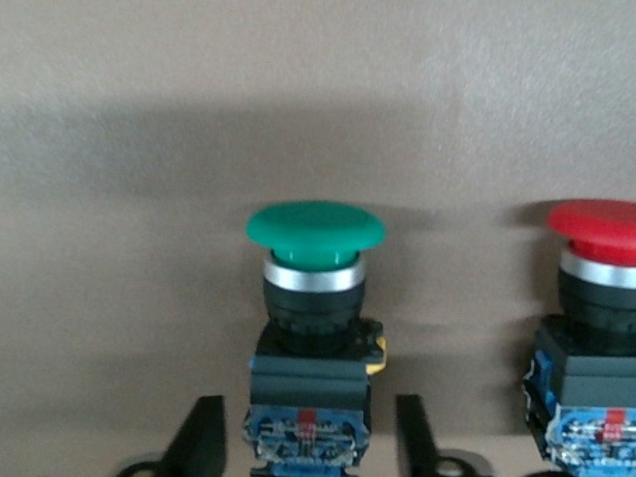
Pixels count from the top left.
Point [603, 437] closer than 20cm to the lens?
yes
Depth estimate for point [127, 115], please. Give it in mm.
Roughly 170mm from the viewpoint.
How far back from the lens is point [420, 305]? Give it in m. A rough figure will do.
The depth is 0.17m.
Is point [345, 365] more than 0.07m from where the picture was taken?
yes
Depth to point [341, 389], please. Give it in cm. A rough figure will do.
15cm or so.
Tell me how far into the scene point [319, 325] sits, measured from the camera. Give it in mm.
The depth is 149mm.
